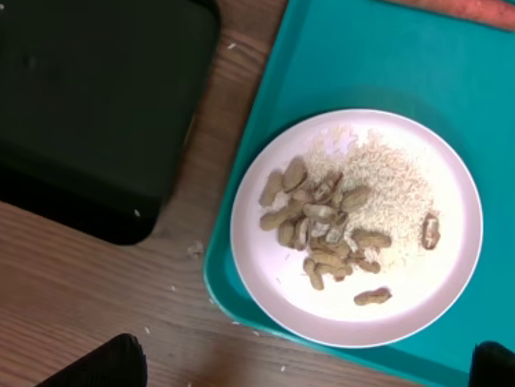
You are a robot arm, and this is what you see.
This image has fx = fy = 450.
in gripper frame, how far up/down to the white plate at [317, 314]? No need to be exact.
The gripper should go 17cm down.
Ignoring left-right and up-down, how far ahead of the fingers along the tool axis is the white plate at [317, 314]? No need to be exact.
Estimated 22cm.
